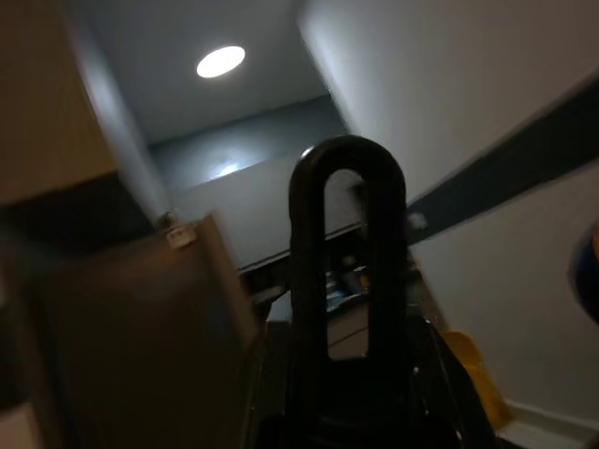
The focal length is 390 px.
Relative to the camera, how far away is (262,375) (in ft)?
0.238

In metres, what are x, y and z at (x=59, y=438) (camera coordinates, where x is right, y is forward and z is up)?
(-0.534, 0.844, -0.475)

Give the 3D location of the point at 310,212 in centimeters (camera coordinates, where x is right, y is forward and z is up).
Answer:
(0.2, 7.4, 0.2)

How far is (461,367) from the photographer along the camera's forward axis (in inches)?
2.96

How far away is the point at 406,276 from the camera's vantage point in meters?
0.078

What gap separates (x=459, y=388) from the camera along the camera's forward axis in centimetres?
7.1

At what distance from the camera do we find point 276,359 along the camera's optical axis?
7.6 centimetres

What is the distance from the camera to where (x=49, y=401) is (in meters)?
0.864

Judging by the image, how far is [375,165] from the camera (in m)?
0.078

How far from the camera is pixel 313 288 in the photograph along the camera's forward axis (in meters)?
0.077

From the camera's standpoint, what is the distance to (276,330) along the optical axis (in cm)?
8.1

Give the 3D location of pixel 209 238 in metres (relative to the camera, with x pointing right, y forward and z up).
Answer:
(-0.241, 1.032, -0.038)
